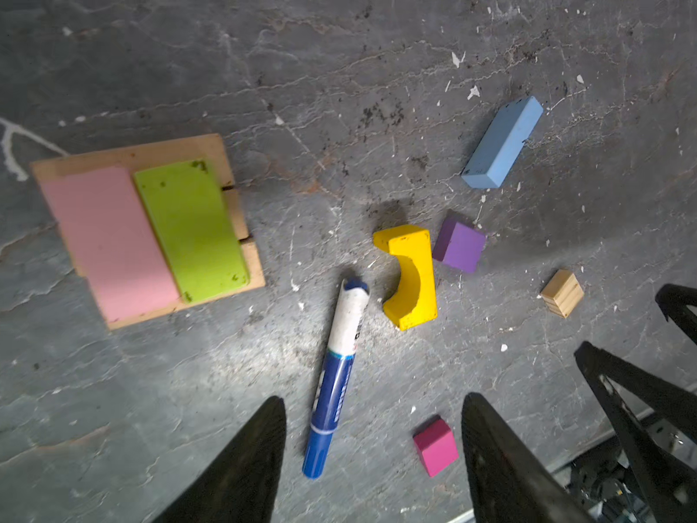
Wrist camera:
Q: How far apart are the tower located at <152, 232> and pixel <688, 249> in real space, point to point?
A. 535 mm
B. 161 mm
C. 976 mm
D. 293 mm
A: A.
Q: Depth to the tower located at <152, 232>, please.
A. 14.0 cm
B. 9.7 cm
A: A.
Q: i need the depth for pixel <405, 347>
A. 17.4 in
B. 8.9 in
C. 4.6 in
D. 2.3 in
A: B.
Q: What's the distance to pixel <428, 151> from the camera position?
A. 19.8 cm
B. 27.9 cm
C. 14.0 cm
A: A.
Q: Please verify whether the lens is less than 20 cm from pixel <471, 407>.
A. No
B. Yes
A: B.
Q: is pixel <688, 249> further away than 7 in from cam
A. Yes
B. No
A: A.
